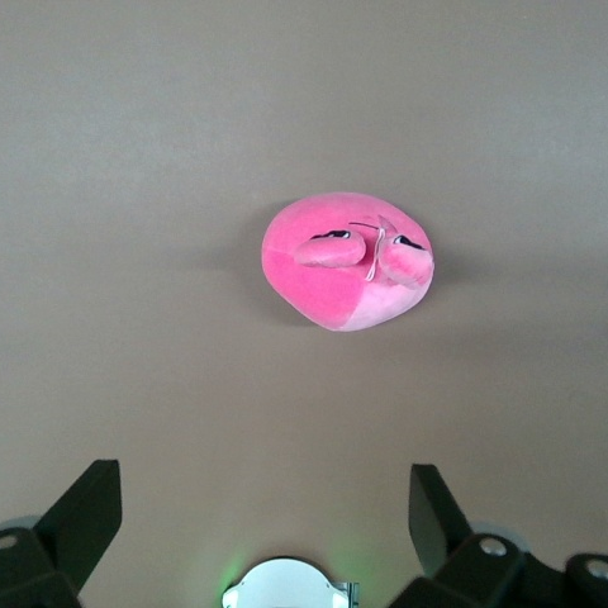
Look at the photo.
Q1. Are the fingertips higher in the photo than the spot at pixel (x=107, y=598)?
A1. Yes.

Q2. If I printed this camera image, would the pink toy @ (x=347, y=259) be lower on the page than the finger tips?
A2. No.

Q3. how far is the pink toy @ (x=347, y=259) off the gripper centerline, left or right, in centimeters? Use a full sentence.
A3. Centering the tool tip on the pink toy @ (x=347, y=259) calls for a sideways translation of 5.3 cm to the right.

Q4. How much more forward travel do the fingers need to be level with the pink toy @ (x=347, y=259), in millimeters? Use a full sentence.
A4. Projected onto the approach axis, the distance from the fingertips to the pink toy @ (x=347, y=259) comes to 260 mm.

